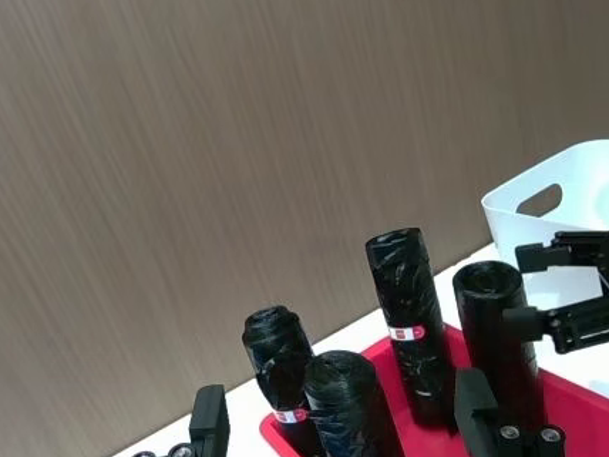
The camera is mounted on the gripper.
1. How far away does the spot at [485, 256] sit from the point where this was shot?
70.5 cm
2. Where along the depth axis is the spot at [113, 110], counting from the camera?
50.5 cm
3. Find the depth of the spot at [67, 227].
51.0 cm
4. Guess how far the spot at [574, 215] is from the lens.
64.5 cm
